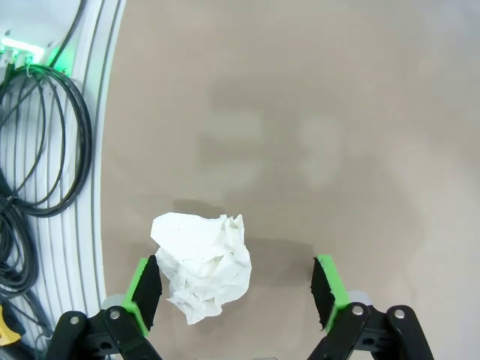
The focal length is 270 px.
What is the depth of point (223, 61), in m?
0.14
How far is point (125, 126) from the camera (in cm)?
14.9
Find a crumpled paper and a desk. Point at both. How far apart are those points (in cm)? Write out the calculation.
Crumpled paper: pixel (204, 274), depth ≈ 12.5 cm
Desk: pixel (337, 112), depth ≈ 13.4 cm
Difference across the image ≈ 10.6 cm
Depth difference = 13.4 - 12.5 = 0.9 cm
Total distance = √(difference across the image² + depth difference²) = √(10.6² + 0.9²) = 10.6 cm
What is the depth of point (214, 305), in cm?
12.5
